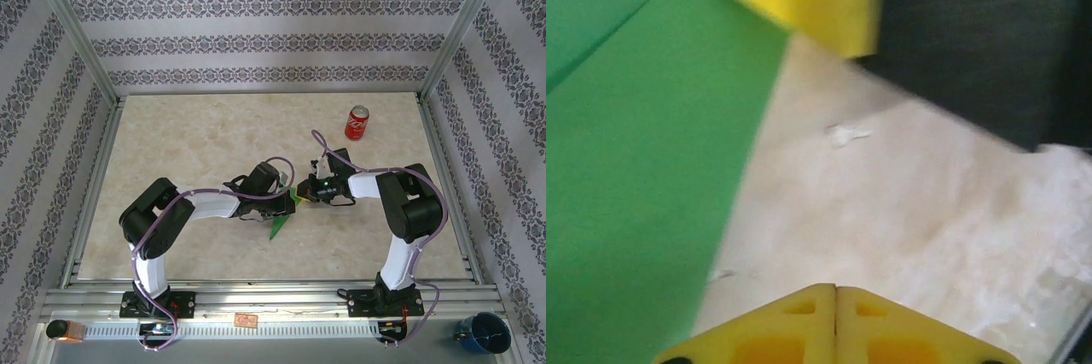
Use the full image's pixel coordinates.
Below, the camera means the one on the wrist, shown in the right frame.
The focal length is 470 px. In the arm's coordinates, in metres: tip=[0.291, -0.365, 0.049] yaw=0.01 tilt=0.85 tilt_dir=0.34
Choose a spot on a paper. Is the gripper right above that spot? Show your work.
Paper: pixel (590, 148)
Spot straight below the gripper: (742, 260)
Offset right in the picture: about -0.032 m
Offset up in the picture: about 0.033 m
Picture right, in the arm's axes = (cos(yaw), sin(yaw)) = (cos(0.01), sin(0.01)) = (1.000, 0.010)
Picture up, in the arm's axes = (-sin(yaw), cos(yaw)) = (-0.010, 1.000)
Move = offset right * picture right + offset up * picture up = -0.032 * (1.000, 0.010) + 0.033 * (-0.010, 1.000) = (-0.032, 0.033) m
New position = tip + move = (0.291, -0.365) + (-0.032, 0.033) = (0.259, -0.332) m
Distance to move = sqrt((-0.032)^2 + 0.033^2) = 0.046 m
Lined up (within 0.02 m)? 0.046 >= 0.02, so no
